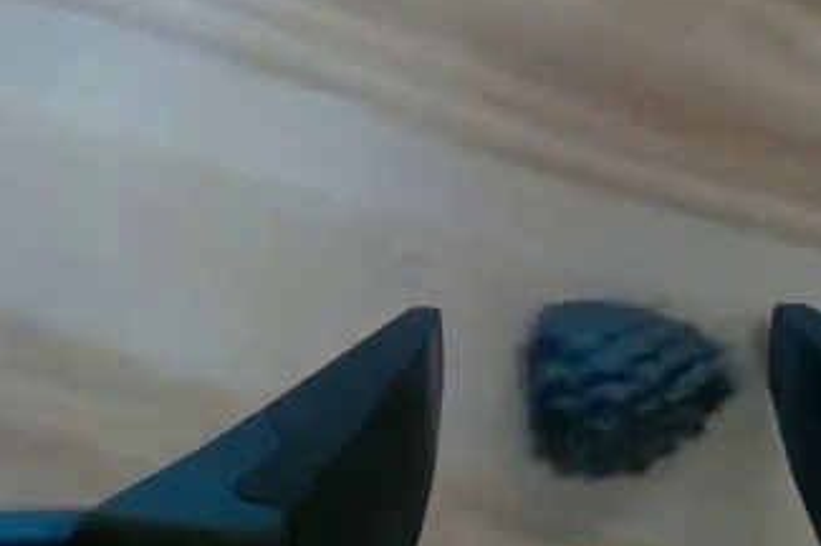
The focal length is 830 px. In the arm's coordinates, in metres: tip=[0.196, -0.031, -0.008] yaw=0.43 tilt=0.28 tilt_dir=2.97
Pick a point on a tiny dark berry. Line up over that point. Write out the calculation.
Tiny dark berry: at (617, 390)
Where the gripper would land: (613, 336)
Gap right in the picture ≈ 0.001 m
Gap up in the picture ≈ -0.007 m
Picture right, in the arm's axes = (cos(yaw), sin(yaw)) = (cos(0.43), sin(0.43)) = (0.909, 0.417)
Picture up, in the arm's axes = (-sin(yaw), cos(yaw)) = (-0.417, 0.909)
Move = gap right · picture right + gap up · picture up = 0.001 · (0.909, 0.417) + (-0.007) · (-0.417, 0.909) = (0.004, -0.006) m
New position = tip + move = (0.196, -0.031) + (0.004, -0.006) = (0.200, -0.037) m
Distance to move = √(0.004² + (-0.006)²) = 0.007 m
Lined up to begin with (within 0.02 m)? 0.007 < 0.02, so yes
